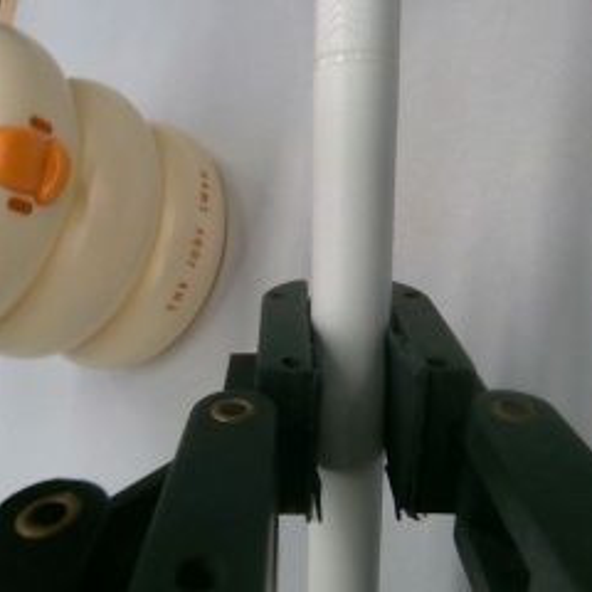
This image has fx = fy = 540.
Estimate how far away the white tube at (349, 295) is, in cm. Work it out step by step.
Physical size ~ 1.2 cm
Opposite edges: (312, 294), (388, 297)
Size in the image = sqrt((388 - 312)**2 + (297 - 294)**2) = 76 px
Distance = focal length * physical size / size in the image = 540 * 1.2 / 76 = 8.5 cm
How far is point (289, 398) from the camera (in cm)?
7.5
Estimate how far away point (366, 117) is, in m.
0.08
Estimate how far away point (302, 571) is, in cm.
16.1
